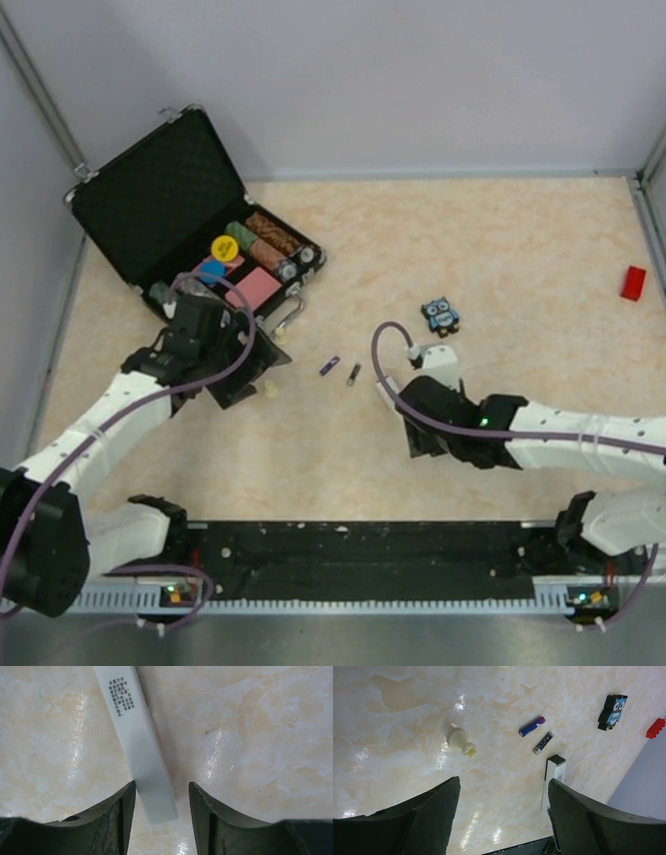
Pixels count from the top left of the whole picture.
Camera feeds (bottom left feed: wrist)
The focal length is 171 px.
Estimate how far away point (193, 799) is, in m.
0.12
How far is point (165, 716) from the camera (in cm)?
15.8
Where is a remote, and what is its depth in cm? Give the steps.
Position in the image: (135, 733)
Endpoints: (121, 746), (155, 735)
Size in the image = √((155 − 121)² + (746 − 735)²) = 36 px
True size ≈ 3.0 cm
Depth = focal length × true size ÷ size in the image = 171 × 3.0 ÷ 36 = 14.2 cm
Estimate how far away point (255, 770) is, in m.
0.17
